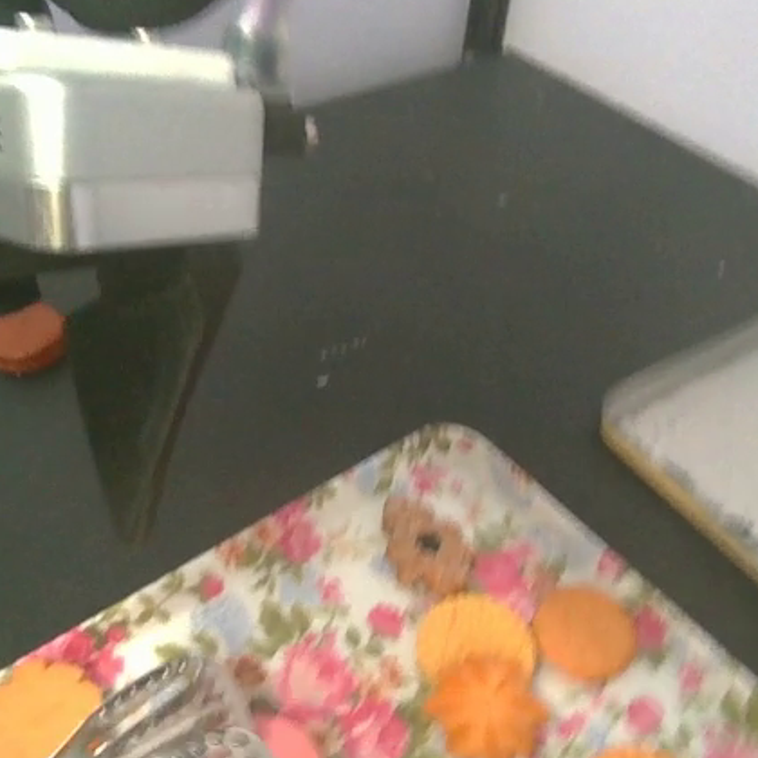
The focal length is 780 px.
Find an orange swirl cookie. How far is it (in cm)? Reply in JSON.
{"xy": [470, 627], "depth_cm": 31.7}
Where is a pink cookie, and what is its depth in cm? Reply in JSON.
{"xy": [295, 749], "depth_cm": 28.5}
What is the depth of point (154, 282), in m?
0.189
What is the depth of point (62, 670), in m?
0.294
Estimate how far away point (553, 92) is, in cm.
68.8
